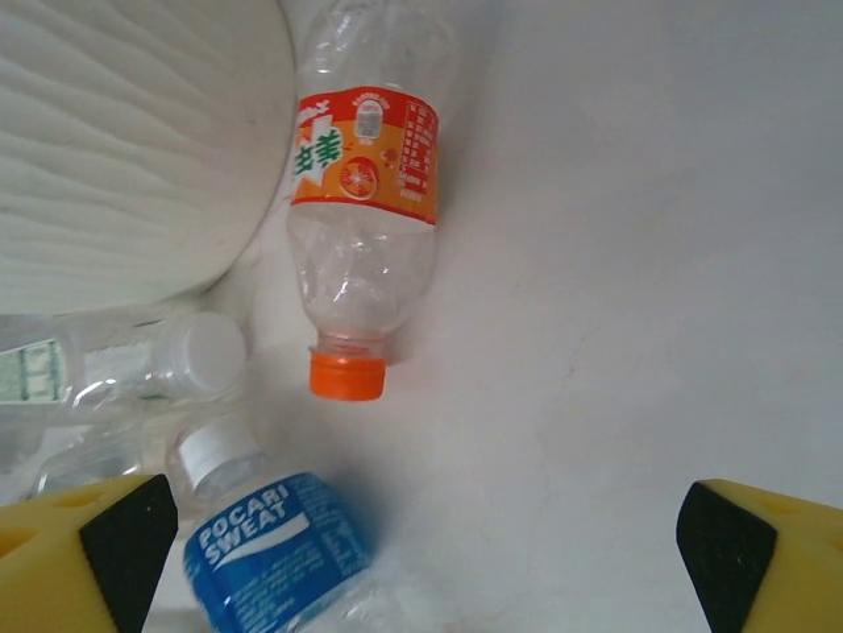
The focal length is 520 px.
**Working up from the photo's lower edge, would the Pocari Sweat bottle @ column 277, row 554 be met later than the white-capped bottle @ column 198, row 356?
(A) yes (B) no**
(B)

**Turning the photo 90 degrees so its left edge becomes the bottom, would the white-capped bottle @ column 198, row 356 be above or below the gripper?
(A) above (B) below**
(B)

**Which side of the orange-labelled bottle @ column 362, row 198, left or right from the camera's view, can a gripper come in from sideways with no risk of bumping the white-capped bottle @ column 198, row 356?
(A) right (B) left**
(A)

